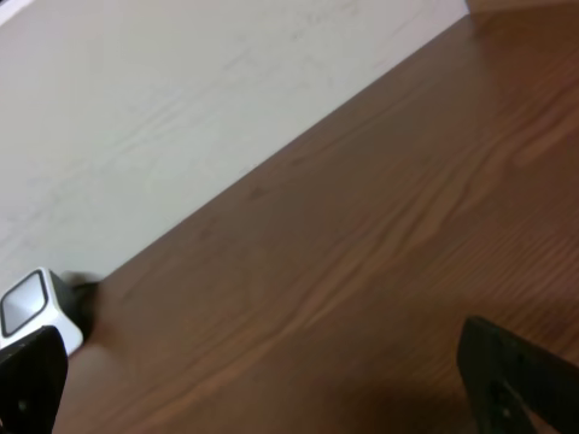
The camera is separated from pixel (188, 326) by 0.40 m.
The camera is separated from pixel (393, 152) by 0.45 m.
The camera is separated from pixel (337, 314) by 0.32 m.
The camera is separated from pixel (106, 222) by 0.58 m.
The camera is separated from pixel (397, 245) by 0.34 m.
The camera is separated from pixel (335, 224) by 0.41 m.
